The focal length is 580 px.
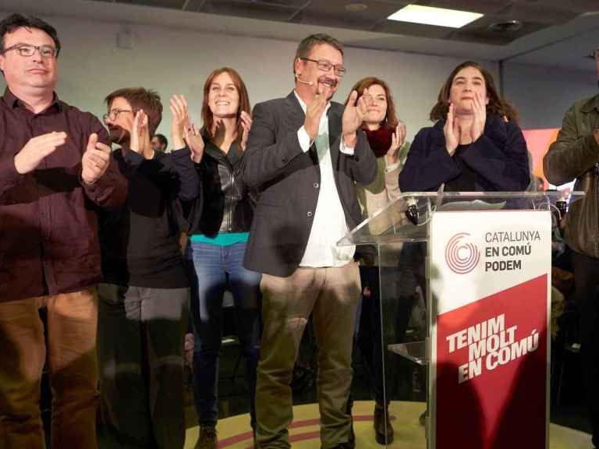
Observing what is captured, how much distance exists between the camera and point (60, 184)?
2.10m

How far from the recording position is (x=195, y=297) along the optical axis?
3.16m

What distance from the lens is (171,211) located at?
8.72 ft

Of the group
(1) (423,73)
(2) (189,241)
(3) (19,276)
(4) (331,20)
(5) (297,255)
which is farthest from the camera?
(1) (423,73)

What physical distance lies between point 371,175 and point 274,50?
19.8 ft

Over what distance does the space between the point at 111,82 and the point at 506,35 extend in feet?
17.7

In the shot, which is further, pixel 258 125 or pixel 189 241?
pixel 189 241

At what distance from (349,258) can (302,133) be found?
0.60 meters

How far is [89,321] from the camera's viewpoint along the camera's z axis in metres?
2.13

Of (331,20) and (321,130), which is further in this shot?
(331,20)

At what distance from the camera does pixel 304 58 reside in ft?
8.16

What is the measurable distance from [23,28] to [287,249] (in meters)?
1.22

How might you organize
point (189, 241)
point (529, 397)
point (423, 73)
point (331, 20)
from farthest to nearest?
1. point (423, 73)
2. point (331, 20)
3. point (189, 241)
4. point (529, 397)

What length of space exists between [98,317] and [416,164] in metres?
1.58

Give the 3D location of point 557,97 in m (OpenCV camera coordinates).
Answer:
(4.39, -2.16, 9.75)

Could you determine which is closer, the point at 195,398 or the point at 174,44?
the point at 195,398

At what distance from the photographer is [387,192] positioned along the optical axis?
334 centimetres

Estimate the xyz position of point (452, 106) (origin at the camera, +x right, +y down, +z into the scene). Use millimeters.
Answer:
(660, -509, 2485)

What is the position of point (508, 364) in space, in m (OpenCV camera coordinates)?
(0.59, 0.40, 1.63)

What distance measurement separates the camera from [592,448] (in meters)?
2.78

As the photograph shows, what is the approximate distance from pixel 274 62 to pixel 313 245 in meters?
6.23

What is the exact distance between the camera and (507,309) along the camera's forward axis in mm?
1628

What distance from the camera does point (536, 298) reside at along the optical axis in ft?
5.54
